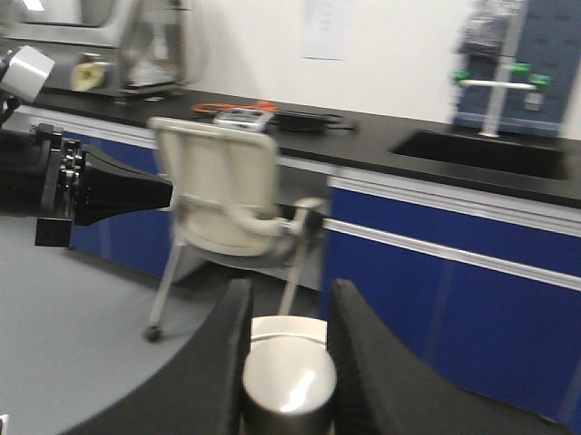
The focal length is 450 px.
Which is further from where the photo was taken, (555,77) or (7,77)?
(555,77)

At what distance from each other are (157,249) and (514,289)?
4.343 feet

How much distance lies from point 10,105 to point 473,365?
140.5 centimetres

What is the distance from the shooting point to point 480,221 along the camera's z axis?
3.958 ft

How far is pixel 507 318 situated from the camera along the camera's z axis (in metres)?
1.263

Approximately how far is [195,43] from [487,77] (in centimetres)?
142.9

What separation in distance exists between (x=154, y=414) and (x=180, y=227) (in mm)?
1494

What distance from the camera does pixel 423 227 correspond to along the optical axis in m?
1.287

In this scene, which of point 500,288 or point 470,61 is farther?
point 470,61

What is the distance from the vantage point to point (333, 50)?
2.026 meters

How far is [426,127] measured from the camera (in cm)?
175.8

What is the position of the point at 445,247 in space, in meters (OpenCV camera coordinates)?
(0.434, 0.128, 1.277)

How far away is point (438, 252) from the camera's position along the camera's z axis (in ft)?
4.238

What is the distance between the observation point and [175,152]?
4.475ft

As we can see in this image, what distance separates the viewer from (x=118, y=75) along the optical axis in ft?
6.260

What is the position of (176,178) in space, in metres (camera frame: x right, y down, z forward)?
(-0.359, -0.074, 1.390)

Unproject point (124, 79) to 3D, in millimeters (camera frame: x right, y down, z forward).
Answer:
(-723, -535, 1941)

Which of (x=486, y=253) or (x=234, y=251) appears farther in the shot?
(x=234, y=251)

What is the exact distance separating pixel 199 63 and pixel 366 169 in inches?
55.91

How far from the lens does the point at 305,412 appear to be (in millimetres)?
86

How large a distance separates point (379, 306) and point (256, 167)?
0.605 m

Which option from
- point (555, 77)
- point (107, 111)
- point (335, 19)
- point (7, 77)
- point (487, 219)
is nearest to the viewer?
point (7, 77)

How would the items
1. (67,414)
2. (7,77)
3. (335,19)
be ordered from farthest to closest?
1. (335,19)
2. (67,414)
3. (7,77)
